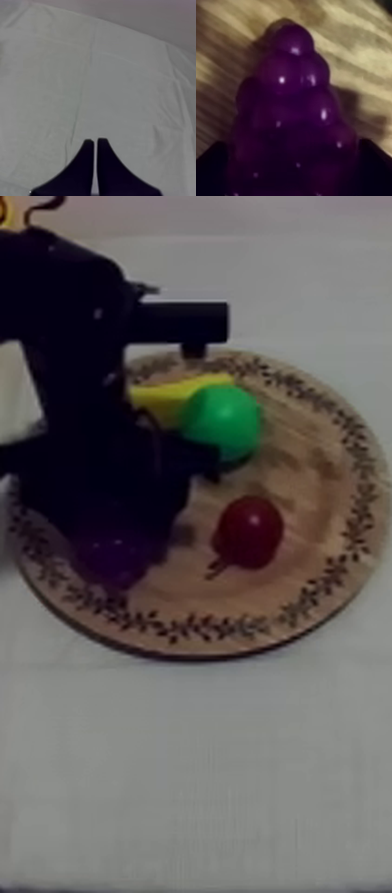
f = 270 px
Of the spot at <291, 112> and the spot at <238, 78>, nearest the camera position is the spot at <291, 112>.
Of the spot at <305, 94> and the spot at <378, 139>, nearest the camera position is the spot at <305, 94>.
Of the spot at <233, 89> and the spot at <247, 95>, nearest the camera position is the spot at <247, 95>.
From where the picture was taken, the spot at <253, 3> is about 12.4 cm away.
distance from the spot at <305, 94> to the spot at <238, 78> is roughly 4.5 cm
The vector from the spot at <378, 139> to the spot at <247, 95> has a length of 9.1 cm.
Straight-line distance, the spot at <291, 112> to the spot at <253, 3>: 5.9 cm.
